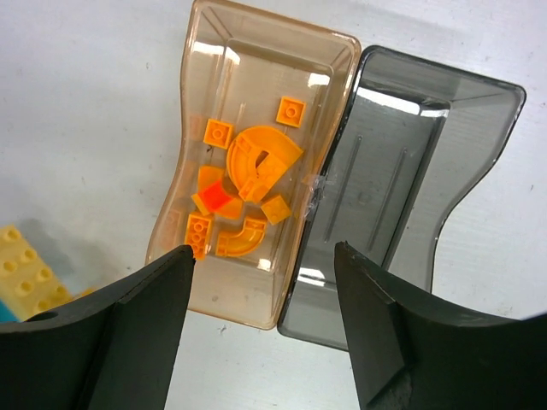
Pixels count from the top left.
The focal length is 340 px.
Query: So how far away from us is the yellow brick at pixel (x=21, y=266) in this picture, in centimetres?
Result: 21.7 centimetres
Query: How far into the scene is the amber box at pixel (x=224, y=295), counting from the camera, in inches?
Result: 10.3 inches
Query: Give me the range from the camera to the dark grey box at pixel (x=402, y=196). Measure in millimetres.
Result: 235 millimetres
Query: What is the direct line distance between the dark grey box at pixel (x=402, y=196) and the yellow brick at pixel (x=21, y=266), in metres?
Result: 0.257 metres
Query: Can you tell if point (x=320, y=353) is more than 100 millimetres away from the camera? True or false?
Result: True
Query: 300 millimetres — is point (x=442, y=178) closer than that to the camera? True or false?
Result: True
